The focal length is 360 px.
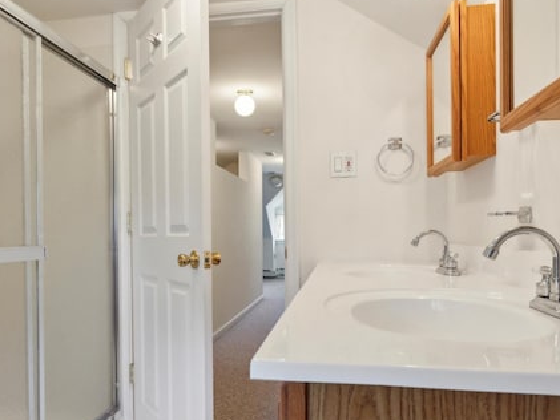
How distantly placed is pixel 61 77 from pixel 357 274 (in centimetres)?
145

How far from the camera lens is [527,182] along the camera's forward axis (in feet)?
3.44

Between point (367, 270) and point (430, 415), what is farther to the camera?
point (367, 270)

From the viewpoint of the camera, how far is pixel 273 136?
4.75 meters

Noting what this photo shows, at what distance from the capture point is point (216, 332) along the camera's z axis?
10.6 ft

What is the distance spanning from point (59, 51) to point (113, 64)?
1.07ft

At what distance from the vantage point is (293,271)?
1670mm

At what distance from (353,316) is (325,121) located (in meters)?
1.22

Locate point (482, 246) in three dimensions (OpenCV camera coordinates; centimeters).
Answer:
(71, 13, 130)

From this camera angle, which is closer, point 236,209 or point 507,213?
point 507,213

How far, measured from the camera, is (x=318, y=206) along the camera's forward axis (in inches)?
67.0

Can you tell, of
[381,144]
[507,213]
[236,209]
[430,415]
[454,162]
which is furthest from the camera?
[236,209]

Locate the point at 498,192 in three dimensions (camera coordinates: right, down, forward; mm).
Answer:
(711, -54, 1223)

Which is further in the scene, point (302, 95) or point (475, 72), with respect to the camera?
point (302, 95)

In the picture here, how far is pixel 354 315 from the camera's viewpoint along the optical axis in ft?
2.39

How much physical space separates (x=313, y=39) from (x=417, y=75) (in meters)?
0.50

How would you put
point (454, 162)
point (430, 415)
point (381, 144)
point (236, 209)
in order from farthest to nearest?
point (236, 209), point (381, 144), point (454, 162), point (430, 415)

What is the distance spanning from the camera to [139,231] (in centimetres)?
164

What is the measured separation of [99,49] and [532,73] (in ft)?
5.93

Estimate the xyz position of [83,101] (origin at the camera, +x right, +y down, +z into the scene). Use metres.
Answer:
(-0.89, -0.49, 1.62)

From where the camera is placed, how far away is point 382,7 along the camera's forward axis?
163cm

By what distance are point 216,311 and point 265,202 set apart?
5.14 meters

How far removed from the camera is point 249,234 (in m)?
4.77
